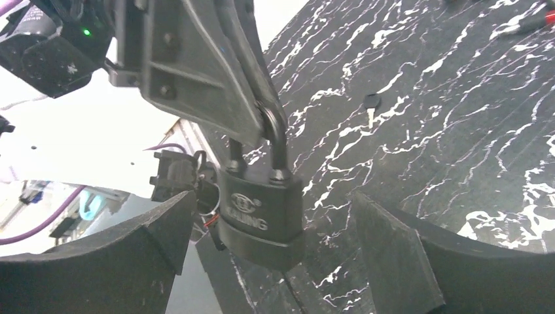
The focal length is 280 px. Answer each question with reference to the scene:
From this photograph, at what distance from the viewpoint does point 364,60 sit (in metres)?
0.503

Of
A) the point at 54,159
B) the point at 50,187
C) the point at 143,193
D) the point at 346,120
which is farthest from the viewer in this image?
the point at 50,187

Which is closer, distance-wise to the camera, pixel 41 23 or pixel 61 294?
pixel 61 294

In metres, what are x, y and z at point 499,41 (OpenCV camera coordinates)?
(0.304, -0.162, 0.385)

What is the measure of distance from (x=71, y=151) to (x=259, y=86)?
370 mm

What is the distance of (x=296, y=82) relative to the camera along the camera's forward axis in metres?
0.578

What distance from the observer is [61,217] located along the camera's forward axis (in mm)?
865

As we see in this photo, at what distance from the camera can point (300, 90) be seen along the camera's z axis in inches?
22.16

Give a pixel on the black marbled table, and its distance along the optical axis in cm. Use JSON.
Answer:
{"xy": [458, 98], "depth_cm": 38.3}

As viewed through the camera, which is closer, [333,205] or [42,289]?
[42,289]

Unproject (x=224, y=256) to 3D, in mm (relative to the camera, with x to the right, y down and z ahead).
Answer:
(-94, 167, 492)

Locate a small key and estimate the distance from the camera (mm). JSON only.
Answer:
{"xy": [371, 104], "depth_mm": 451}

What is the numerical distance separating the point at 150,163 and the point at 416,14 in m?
0.504

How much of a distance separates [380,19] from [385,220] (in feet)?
1.721

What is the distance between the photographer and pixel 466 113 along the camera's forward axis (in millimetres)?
370

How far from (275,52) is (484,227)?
1.749 ft

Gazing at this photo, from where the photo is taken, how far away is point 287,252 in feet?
0.479

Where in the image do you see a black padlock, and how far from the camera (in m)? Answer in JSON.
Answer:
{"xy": [262, 212], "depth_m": 0.147}

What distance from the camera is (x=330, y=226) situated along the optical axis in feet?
1.343

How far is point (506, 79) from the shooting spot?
359mm
